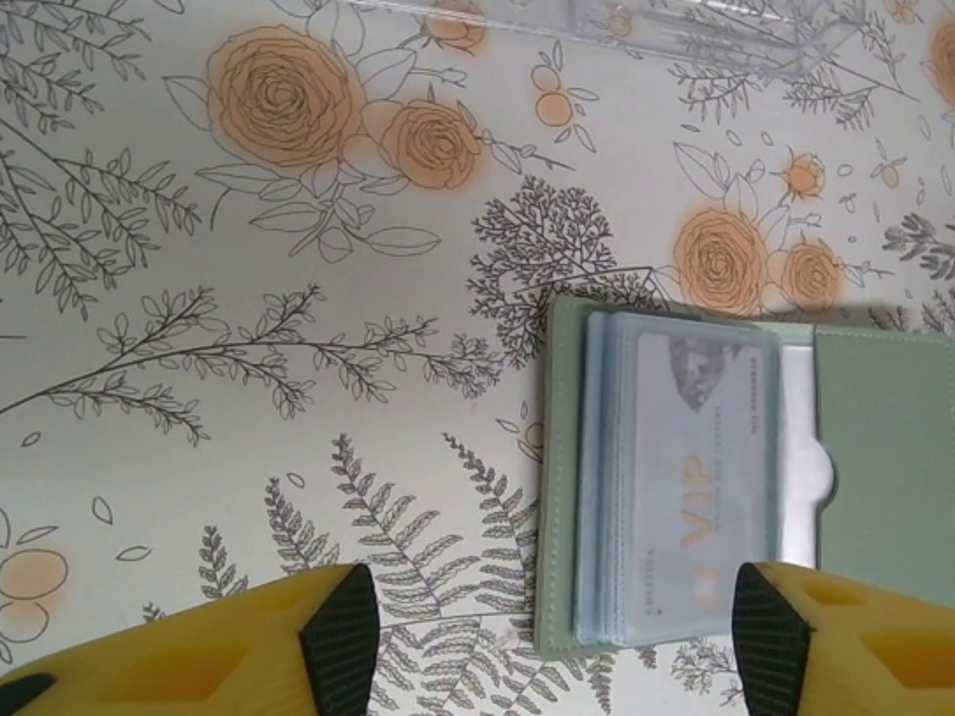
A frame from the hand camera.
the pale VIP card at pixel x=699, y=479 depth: 21 cm.
